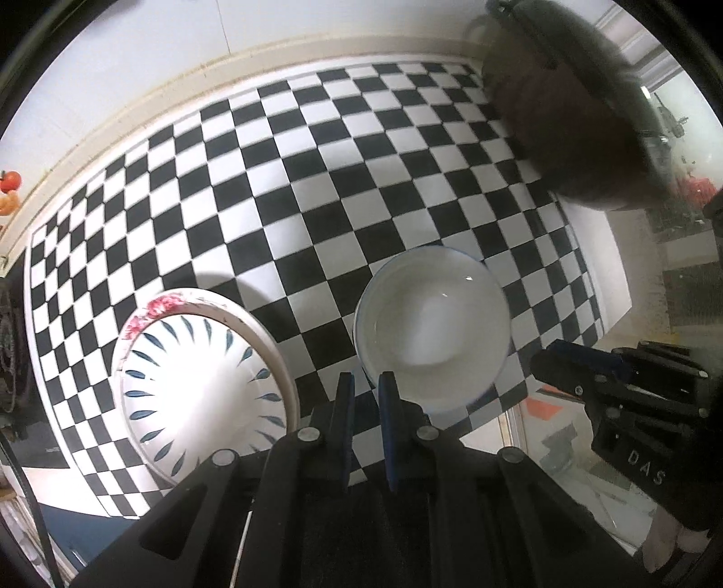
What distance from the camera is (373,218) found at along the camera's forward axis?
0.937 feet

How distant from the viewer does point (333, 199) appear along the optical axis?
282 millimetres

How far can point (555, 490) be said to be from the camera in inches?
1.88

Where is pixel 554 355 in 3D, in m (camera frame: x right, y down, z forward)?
(0.114, 0.029, 0.135)

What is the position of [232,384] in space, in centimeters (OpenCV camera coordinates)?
(-12.4, 7.4, 23.3)

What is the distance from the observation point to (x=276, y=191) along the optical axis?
274 millimetres

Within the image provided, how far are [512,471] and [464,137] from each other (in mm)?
393

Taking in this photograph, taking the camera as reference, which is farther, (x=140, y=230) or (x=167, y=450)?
(x=140, y=230)

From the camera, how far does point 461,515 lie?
46 millimetres

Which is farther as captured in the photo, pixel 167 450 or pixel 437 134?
pixel 437 134

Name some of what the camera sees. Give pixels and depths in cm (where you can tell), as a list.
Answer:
- pale wall (136,45)
- plain white bowl (432,330)
- black-and-white checkered tablecloth (316,181): 28.1 cm

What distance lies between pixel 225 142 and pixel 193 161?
47 millimetres

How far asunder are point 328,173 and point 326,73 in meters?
0.192

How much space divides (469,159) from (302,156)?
0.700 feet

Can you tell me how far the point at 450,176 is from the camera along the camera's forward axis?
0.303m

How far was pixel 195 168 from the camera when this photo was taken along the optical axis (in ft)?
0.861

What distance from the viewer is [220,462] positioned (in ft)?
0.208
